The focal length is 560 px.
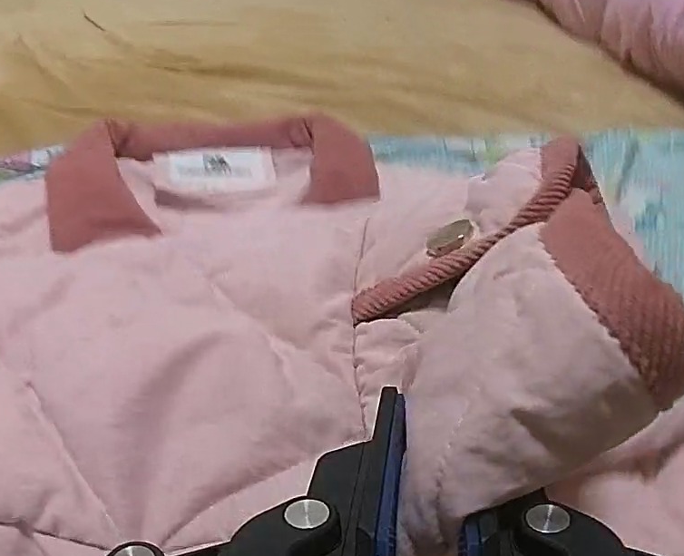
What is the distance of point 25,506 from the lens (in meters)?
0.157

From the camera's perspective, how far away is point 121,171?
0.375m

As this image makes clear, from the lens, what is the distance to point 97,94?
530 mm

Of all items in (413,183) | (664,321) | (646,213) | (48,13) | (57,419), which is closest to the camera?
(664,321)

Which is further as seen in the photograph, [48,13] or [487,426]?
[48,13]

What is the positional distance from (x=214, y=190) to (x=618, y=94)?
614 mm

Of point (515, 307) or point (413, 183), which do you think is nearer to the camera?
point (515, 307)

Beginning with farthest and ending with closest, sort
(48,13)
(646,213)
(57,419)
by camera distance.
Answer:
(48,13), (646,213), (57,419)

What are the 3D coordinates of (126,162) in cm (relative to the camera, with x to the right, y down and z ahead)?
(-16.0, -8.3, 38.3)

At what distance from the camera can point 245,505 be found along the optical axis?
15.8 centimetres

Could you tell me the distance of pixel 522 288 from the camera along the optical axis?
8.7 cm

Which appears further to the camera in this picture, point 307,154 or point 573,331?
point 307,154

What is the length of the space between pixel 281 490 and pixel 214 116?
0.418m

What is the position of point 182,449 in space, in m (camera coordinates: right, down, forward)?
(-0.052, 0.054, 0.167)

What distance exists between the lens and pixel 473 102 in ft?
1.938

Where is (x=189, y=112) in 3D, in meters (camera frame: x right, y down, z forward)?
(-0.150, -0.156, 0.507)

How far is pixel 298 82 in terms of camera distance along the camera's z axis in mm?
580

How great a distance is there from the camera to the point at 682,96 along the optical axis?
0.755m

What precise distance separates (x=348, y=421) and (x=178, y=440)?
56 millimetres

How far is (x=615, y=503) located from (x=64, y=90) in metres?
0.616

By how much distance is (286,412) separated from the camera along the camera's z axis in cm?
17.6

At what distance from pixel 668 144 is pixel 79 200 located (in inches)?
23.53

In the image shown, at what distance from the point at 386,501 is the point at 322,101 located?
51.0 centimetres
